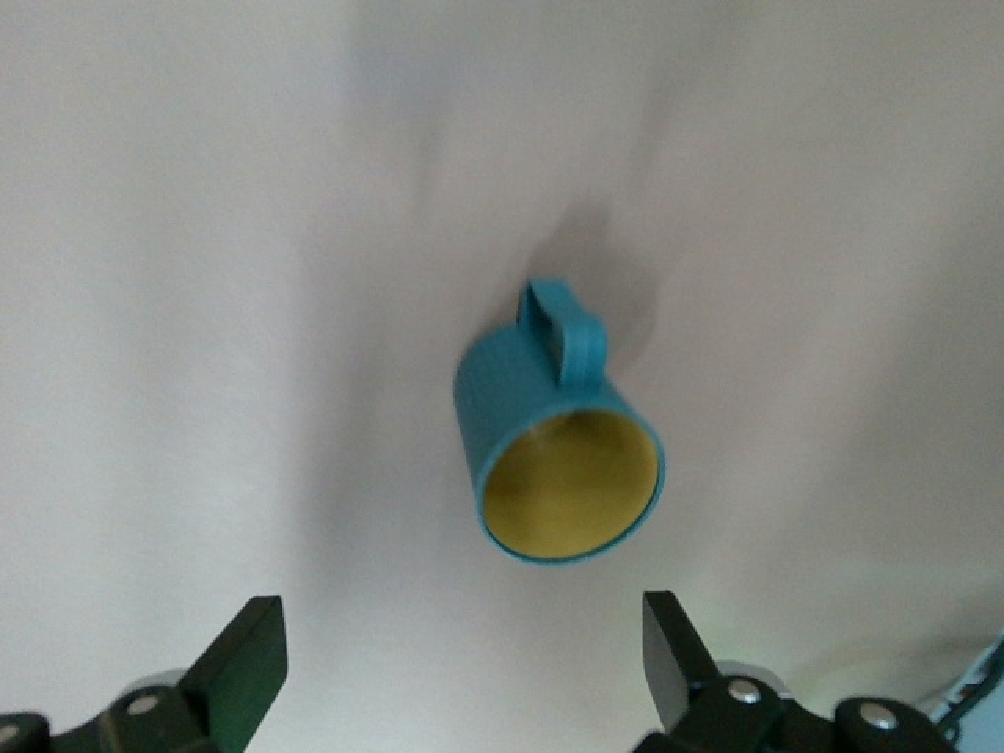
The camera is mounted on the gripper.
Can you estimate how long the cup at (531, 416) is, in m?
approximately 0.113 m
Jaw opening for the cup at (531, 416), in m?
approximately 0.067 m
